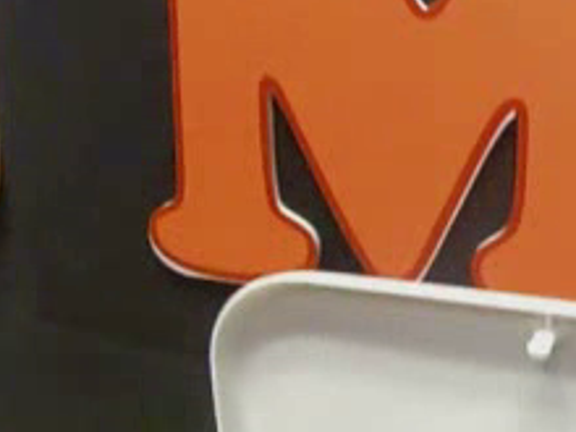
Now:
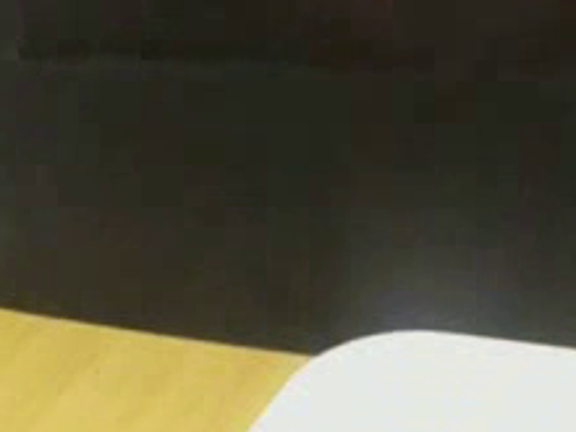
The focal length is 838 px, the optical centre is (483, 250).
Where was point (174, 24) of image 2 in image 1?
[175, 315]
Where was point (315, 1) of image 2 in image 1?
hidden
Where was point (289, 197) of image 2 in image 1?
out of view
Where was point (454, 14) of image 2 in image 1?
hidden
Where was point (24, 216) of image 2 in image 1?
out of view
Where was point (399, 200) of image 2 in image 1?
out of view
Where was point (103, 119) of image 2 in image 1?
[105, 385]
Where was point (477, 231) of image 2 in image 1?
out of view
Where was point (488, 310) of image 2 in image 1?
out of view
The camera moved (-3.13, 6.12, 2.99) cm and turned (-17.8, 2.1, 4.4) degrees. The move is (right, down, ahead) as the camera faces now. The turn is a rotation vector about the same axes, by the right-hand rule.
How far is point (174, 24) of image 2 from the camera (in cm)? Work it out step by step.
Match in image 1: (175, 315)
Lens distortion: too large to triangulate
Depth ≈ 46.6 cm
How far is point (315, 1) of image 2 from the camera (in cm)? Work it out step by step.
Match in image 1: hidden, so can't triangulate
Depth ≈ 43.9 cm
